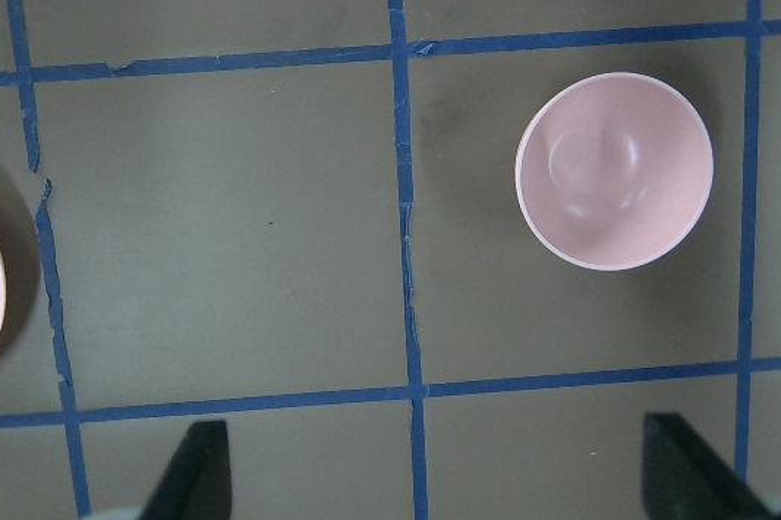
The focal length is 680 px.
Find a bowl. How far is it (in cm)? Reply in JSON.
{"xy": [614, 163], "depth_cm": 45.4}
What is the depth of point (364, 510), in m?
0.49
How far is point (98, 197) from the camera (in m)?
0.45
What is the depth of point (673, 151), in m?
0.43
